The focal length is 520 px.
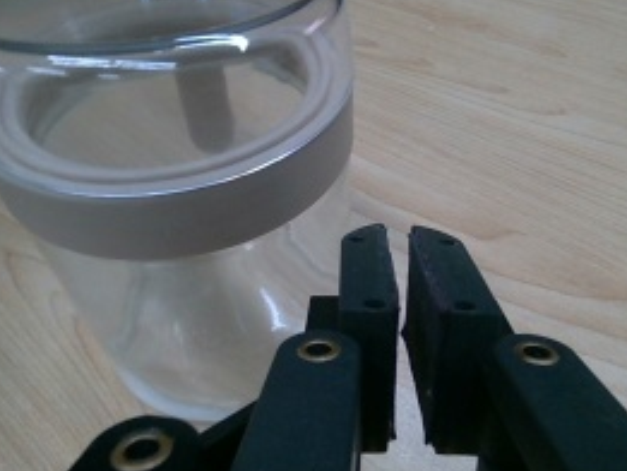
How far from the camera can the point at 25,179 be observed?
0.094 m

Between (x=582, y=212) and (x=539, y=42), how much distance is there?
0.150 meters

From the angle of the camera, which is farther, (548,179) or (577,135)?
(577,135)

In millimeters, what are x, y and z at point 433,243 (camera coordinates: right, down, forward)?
(23, 2, 97)

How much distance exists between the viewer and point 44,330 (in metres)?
0.182

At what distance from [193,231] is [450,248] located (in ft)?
0.154

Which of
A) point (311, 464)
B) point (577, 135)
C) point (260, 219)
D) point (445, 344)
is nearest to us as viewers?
point (311, 464)

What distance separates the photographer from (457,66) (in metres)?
0.293

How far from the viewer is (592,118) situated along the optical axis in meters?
0.255

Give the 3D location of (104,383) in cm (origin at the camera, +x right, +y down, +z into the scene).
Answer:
(-6.5, 4.6, 16.7)

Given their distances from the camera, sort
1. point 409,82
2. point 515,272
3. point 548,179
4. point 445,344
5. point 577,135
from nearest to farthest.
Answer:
point 445,344
point 515,272
point 548,179
point 577,135
point 409,82

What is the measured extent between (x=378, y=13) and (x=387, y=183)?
0.548 feet

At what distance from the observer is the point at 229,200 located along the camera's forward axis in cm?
9.4

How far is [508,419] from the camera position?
2.37 inches

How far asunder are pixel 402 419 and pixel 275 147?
9.8cm

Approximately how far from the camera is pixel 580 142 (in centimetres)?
24.1

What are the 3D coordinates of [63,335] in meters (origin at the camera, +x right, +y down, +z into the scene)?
(-0.083, 0.034, 0.181)

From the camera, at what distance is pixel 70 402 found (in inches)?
6.45

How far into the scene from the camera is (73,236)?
0.322ft

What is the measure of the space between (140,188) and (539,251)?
0.158 meters

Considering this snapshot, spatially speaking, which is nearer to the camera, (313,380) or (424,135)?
(313,380)

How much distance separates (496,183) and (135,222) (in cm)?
17.3

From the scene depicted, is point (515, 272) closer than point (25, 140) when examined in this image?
No
